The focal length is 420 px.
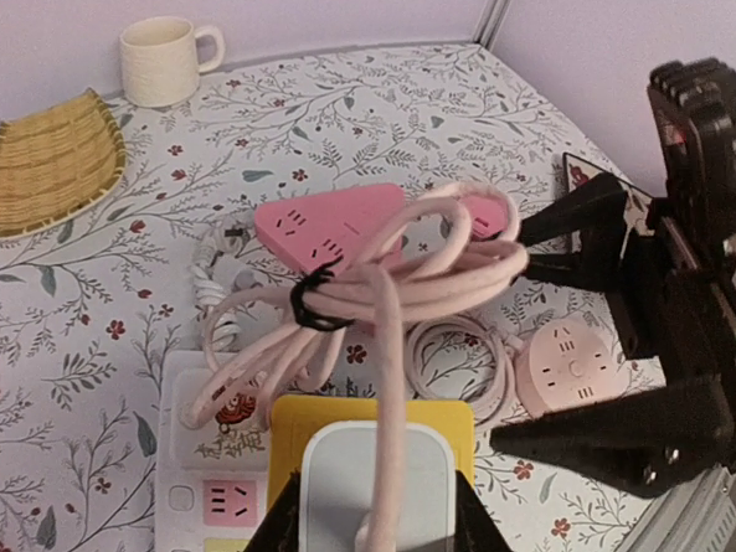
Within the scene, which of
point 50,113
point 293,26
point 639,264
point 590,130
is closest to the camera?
point 639,264

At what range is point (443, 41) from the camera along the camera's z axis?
71.9cm

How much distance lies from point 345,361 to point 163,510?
176 mm

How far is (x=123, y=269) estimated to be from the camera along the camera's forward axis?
1.072 ft

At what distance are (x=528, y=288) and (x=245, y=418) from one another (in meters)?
0.309

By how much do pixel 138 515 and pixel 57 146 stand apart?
1.266 feet

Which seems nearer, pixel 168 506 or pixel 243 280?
pixel 168 506

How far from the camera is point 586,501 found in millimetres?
295

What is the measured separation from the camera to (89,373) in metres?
0.274

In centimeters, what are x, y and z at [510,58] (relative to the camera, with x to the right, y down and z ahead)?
(28.6, -43.7, 74.2)

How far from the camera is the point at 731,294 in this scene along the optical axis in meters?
0.118

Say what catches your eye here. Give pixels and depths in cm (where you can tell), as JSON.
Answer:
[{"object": "white plug", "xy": [376, 480], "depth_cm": 6.8}, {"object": "yellow cube socket", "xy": [366, 416]}]

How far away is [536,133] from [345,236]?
40.0 centimetres

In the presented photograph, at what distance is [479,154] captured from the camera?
1.678ft

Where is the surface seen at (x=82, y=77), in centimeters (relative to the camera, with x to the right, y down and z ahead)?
(-36.6, -25.3, 41.6)

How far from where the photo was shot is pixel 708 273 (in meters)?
0.127

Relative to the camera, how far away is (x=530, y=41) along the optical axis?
2.252 ft

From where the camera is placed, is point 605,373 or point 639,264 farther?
point 605,373
